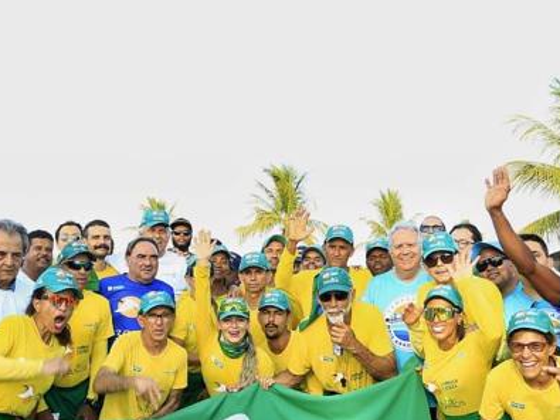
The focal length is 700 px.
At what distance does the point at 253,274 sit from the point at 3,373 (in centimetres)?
278

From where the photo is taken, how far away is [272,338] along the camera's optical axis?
5.97 m

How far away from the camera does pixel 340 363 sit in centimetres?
588

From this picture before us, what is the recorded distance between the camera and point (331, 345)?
5.91 meters

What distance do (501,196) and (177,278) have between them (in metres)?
4.73

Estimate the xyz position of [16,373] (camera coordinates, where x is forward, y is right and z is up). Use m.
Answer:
(4.58, -1.79, -1.12)

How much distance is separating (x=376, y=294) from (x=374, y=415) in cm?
188

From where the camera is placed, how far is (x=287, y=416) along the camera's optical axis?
519cm

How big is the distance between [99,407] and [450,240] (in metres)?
3.36

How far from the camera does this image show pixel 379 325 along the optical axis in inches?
237

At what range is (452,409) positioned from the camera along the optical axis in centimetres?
524

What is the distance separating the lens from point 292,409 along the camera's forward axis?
17.2 ft

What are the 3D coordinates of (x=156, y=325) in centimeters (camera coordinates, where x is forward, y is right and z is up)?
(539, -97, -92)

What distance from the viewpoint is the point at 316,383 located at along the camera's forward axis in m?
5.92

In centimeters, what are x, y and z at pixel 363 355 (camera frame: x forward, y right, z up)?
(568, 69, -122)

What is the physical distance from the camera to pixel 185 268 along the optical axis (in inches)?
343

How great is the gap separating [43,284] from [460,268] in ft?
10.8

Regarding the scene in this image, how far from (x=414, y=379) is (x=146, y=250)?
2.83 metres
